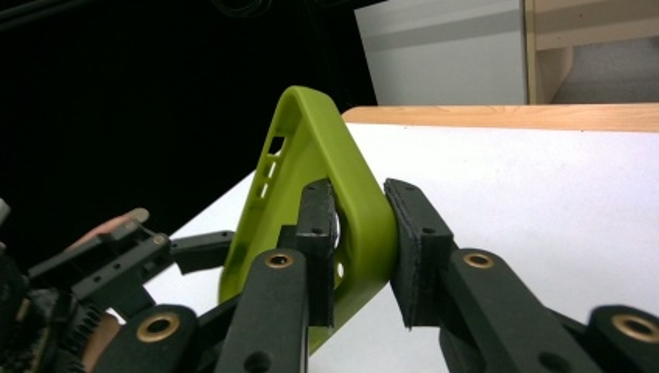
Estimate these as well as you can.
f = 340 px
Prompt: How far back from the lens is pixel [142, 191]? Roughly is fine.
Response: 113 centimetres

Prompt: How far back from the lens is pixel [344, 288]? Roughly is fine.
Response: 8 centimetres

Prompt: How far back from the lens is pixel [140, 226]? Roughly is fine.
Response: 19 centimetres

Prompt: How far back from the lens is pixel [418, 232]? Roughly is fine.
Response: 7 centimetres

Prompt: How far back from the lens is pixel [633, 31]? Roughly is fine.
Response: 106 centimetres

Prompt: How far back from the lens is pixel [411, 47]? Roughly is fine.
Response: 153 centimetres

